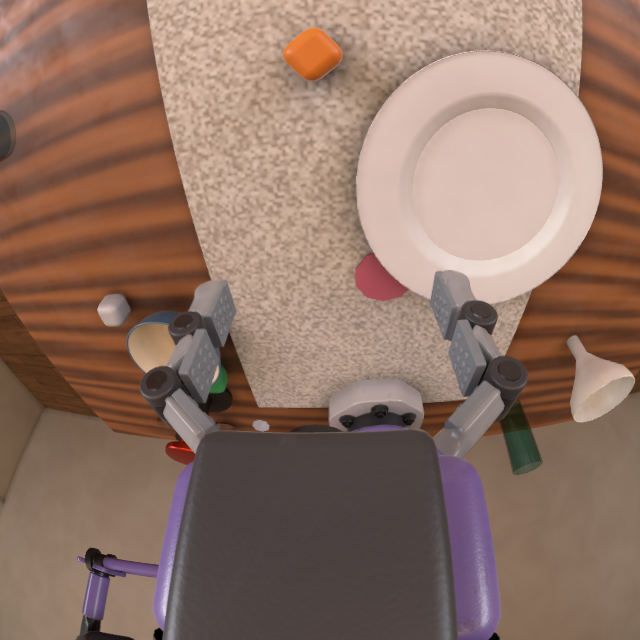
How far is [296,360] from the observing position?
1.416 feet

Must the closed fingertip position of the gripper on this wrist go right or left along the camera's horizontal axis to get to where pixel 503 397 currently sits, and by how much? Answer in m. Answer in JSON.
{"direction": "right", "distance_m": 0.047}

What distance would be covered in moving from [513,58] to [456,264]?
0.685 feet

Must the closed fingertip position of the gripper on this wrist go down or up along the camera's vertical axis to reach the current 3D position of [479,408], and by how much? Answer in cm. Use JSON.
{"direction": "down", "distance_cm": 3.5}

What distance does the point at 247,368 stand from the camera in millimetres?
448

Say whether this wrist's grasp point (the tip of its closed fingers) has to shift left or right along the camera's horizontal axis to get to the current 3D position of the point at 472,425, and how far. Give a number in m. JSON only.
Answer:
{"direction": "right", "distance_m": 0.034}

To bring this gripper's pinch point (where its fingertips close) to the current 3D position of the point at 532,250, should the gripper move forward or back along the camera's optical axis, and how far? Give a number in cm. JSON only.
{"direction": "forward", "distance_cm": 16.0}

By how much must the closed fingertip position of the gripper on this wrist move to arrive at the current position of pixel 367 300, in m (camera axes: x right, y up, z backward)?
(0.048, 0.010, -0.230)

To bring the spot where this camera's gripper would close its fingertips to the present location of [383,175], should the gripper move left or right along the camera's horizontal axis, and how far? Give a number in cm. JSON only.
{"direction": "right", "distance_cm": 4.8}

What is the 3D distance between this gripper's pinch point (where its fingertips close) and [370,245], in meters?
0.177

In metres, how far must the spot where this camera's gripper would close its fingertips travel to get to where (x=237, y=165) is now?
0.196

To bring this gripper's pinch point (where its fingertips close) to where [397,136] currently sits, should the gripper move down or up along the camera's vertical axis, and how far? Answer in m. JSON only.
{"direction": "up", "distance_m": 0.133}

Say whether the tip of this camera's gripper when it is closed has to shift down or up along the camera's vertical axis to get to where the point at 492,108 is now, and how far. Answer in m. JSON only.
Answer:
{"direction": "up", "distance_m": 0.166}

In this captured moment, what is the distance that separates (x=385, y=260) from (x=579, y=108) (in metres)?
0.246

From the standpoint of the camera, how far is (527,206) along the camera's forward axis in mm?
264

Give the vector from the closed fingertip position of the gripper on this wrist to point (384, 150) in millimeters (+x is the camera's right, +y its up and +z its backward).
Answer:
(47, 124, -103)

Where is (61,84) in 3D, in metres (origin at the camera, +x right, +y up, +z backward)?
(-0.258, 0.235, -0.189)

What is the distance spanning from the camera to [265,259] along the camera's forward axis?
32.7cm

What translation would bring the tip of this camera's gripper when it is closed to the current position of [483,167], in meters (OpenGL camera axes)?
(0.142, 0.125, -0.114)

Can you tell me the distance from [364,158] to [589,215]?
0.248 m
